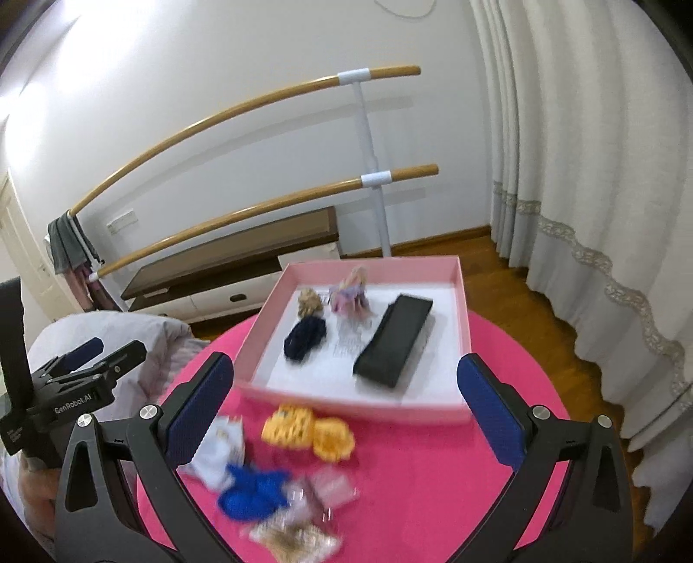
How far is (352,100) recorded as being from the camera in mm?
1067

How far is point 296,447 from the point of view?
0.820 feet

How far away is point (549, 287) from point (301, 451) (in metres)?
1.321

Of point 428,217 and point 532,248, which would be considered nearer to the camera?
point 532,248

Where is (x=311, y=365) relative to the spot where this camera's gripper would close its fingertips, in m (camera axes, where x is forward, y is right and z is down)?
(0.207, -0.044, 0.075)

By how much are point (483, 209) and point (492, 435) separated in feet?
5.681

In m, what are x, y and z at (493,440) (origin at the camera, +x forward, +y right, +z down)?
(0.071, 0.052, 0.056)

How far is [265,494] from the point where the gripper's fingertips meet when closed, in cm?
17.8

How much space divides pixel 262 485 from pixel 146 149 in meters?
1.614

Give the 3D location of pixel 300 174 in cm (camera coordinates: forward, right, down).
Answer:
(130.1, -22.7, -54.8)

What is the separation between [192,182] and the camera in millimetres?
1247

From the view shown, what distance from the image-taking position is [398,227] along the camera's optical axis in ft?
5.161

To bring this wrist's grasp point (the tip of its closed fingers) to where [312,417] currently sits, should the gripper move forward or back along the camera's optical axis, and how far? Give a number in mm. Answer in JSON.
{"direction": "forward", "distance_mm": 123}

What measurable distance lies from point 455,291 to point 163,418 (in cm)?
38.9

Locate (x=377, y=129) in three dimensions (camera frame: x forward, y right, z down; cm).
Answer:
(118.1, 16.6, -75.0)

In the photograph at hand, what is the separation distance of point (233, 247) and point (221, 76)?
90.3 centimetres

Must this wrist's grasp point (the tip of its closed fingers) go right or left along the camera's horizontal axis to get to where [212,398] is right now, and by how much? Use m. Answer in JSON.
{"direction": "left", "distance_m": 0.051}

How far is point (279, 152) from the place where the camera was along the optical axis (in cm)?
121.3

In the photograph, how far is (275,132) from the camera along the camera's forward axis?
3.757ft

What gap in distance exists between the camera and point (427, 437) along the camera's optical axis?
23.1 centimetres

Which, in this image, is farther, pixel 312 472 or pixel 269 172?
pixel 269 172

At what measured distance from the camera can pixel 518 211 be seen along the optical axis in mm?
1057

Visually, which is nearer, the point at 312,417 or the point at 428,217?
the point at 312,417

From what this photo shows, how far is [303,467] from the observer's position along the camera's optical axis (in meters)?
0.231

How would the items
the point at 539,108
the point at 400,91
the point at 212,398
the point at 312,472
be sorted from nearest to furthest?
1. the point at 212,398
2. the point at 312,472
3. the point at 539,108
4. the point at 400,91

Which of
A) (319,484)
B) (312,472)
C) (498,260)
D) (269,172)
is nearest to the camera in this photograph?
(319,484)

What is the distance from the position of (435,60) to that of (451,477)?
4.940 ft
